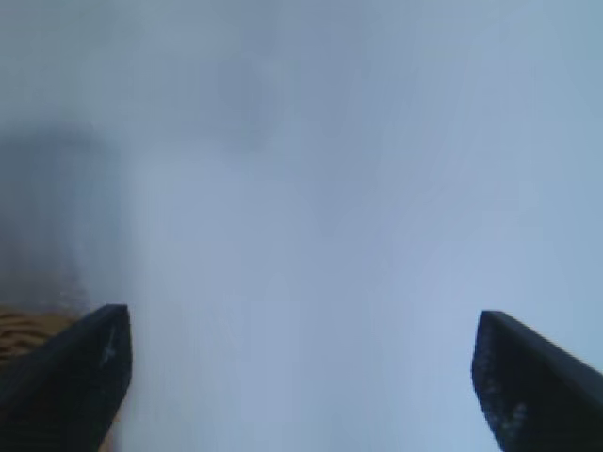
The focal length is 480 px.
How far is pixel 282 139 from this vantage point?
0.967 ft

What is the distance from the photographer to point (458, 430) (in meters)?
0.312

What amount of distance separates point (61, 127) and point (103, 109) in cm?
2.8

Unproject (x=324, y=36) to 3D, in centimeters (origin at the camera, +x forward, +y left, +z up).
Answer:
(28.5, -0.7, 11.1)

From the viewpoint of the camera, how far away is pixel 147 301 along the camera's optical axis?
0.302 m

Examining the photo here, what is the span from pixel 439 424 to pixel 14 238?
0.291 meters

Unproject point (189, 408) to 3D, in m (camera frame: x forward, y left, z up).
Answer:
(0.309, 0.078, -0.119)

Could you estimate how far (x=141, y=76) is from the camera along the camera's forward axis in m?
0.286

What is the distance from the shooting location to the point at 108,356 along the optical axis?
4.17 inches

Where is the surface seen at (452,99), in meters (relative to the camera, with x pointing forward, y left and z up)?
(0.292, -0.085, 0.075)

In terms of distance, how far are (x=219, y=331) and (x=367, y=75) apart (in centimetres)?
18.3

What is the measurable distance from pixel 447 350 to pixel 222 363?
0.142m

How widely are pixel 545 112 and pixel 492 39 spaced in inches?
2.16

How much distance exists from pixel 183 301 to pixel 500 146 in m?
0.219

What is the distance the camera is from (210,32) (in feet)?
0.927

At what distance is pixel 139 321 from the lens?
0.302 m

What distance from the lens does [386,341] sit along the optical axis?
307 mm

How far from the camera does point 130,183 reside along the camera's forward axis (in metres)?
0.297
